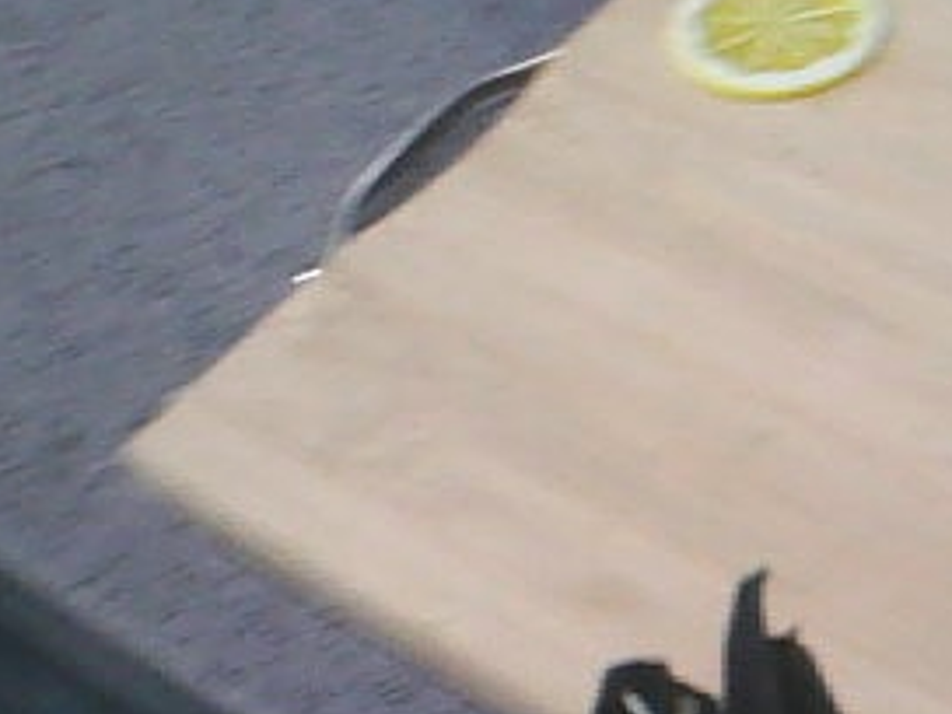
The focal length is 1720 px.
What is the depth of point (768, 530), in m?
0.368
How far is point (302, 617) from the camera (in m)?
0.381
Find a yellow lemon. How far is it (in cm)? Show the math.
Pixel: (775, 26)
Endpoints: (666, 28), (887, 28)
Size in pixels = 887 - 666 = 221 px
Actual size ≈ 6.1 cm
Depth = focal length * actual size / size in pixels = 1720 * 6.1 / 221 = 47.5 cm
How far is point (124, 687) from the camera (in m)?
0.399
